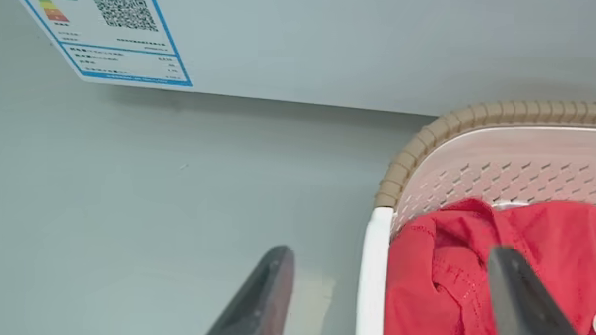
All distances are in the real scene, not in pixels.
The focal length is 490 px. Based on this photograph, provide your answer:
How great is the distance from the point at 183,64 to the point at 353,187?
14.4cm

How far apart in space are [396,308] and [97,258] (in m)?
0.220

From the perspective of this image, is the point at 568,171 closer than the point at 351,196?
Yes

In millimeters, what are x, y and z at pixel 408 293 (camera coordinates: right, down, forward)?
(59, 67, 250)

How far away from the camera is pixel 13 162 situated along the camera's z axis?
387 mm

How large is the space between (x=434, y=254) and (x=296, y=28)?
0.500ft

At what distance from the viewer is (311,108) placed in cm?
41.2

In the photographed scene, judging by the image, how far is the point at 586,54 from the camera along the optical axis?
0.904 feet

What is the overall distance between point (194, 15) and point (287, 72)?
6.9 cm

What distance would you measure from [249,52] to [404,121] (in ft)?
0.470

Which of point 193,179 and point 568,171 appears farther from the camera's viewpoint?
point 193,179

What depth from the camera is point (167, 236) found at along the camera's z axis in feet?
1.204

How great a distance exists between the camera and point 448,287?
0.837ft

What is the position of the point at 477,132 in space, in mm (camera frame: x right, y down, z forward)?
(88, -18, 233)

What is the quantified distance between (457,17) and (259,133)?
0.186 metres

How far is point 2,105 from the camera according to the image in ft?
1.334

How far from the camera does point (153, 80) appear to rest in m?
0.366

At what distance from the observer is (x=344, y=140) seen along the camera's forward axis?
398mm

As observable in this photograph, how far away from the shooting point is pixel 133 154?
1.292ft

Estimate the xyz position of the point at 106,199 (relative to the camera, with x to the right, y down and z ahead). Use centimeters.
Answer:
(-13.5, 2.5, 37.8)
